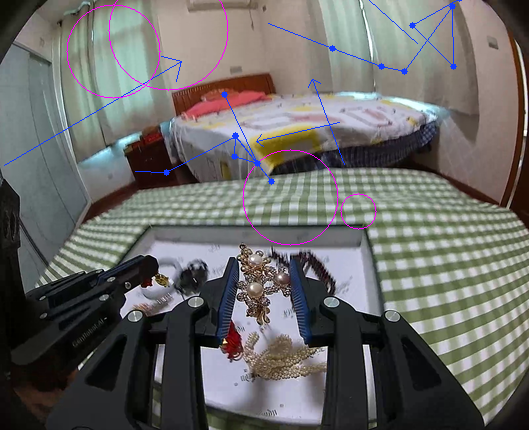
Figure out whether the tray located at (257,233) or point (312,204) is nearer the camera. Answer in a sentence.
Weighing point (312,204) against the tray located at (257,233) for camera distance, the nearer is the tray located at (257,233).
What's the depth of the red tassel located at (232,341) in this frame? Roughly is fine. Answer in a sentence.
From where the picture was taken, the red tassel located at (232,341) is about 16cm away.
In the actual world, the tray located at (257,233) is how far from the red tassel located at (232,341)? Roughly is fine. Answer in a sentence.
The actual distance between the tray located at (257,233) and the red tassel located at (232,341) is close to 14cm.
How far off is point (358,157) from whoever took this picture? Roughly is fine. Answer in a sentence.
Measured from the camera, point (358,157) is 68cm away.
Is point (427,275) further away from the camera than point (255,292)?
Yes.
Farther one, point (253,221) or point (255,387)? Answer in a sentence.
Of point (253,221) and point (255,387), the one with the larger depth is point (253,221).
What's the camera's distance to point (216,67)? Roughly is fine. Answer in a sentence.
Seen from the camera, point (216,67) lies at a depth of 207cm.
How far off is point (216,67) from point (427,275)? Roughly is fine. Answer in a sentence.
Point (427,275) and point (216,67) sit about 283cm from each other.
